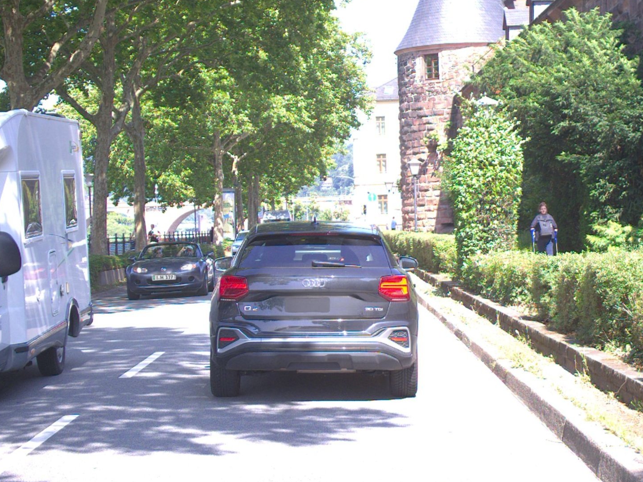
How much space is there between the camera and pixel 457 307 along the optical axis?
24.2 meters

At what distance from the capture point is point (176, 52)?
64.6m

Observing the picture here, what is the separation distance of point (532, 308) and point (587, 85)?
17.3 m

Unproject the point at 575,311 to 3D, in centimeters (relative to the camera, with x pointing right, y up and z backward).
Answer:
(259, -72, -1555)

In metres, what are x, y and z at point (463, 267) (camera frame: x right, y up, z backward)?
(2.93, -0.53, -31.54)

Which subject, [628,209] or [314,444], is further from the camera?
[628,209]

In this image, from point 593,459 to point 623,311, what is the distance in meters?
4.04

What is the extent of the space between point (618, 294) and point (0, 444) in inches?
217

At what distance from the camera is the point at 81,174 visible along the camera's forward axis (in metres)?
15.9

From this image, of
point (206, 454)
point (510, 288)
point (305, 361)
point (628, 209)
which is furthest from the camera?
point (628, 209)

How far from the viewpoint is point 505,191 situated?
26.5m

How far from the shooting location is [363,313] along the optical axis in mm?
12342

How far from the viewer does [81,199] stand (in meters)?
15.8

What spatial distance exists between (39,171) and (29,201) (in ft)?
0.97

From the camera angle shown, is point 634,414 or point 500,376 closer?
point 634,414

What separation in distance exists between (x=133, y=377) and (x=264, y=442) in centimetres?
461

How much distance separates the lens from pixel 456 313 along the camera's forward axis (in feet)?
75.2

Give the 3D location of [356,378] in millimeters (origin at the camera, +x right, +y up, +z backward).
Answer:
(290, -1112, -12478)

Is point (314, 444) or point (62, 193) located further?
point (62, 193)

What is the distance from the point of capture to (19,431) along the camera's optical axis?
1141 centimetres

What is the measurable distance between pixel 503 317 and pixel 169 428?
9.83 metres

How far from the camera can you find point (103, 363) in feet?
55.3

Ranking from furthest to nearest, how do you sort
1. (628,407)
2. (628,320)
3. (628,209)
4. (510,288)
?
1. (628,209)
2. (510,288)
3. (628,320)
4. (628,407)
